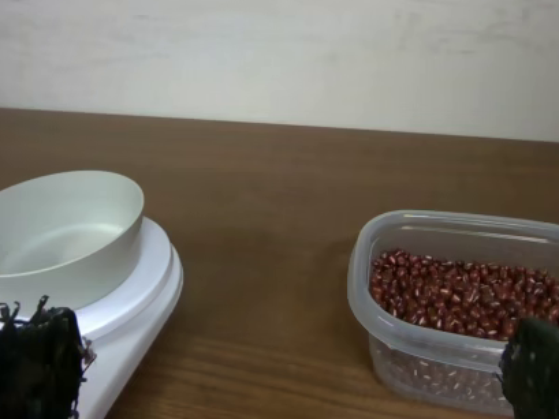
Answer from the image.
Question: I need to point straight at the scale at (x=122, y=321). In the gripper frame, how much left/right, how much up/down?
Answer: 4.5 inches left; 5.2 inches down

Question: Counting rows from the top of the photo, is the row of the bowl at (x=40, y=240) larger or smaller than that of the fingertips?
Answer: smaller

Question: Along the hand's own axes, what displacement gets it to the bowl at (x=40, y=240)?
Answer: 7.8 inches left; 4.5 inches down; 8.2 inches forward

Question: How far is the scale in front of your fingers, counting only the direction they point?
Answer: 5.6 inches

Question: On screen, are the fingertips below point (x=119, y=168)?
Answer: yes

